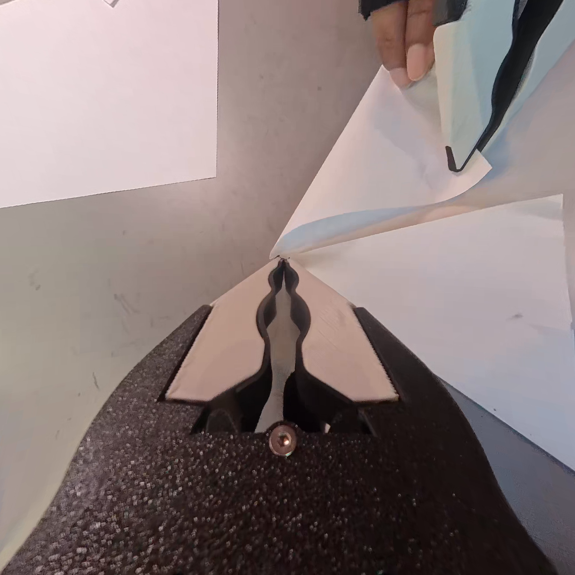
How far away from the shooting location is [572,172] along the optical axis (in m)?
0.128

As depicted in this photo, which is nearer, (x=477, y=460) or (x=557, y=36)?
(x=477, y=460)

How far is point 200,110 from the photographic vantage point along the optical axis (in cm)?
18.2

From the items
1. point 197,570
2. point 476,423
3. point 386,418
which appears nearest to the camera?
point 197,570

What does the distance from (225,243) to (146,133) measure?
0.116 meters

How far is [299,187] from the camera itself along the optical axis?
16.0 centimetres

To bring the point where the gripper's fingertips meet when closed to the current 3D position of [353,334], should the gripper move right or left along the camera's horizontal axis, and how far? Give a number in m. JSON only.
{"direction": "right", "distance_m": 0.023}

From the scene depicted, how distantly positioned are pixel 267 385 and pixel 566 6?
17.7 cm

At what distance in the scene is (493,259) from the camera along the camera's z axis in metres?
0.132

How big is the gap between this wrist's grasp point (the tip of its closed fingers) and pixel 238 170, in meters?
0.078

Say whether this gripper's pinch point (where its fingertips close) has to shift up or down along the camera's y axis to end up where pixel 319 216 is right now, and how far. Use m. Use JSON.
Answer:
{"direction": "up", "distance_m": 0.031}

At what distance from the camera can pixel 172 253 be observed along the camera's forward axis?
0.173 metres

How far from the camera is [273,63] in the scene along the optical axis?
0.570 ft

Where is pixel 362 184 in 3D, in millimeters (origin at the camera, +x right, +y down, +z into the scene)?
(47, -64, 151)

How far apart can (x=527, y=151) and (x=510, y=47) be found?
0.199 ft

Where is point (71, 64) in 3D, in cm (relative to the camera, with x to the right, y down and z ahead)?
(-19.2, -19.8, 21.4)

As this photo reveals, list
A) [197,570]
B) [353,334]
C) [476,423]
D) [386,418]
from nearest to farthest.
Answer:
[197,570] < [386,418] < [353,334] < [476,423]

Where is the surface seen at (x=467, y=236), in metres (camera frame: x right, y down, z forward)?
(0.101, -0.029, 0.136)

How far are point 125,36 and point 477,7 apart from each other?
0.263 m

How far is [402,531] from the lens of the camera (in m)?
0.040

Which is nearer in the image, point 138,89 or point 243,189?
point 243,189

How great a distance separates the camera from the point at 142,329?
17.1 cm

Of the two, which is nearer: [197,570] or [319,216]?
[197,570]

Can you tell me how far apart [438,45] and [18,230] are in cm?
31.5

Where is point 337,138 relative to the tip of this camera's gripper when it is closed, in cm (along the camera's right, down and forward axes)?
(3.3, -8.3, 0.5)

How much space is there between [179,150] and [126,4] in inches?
6.12

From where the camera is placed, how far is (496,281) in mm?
130
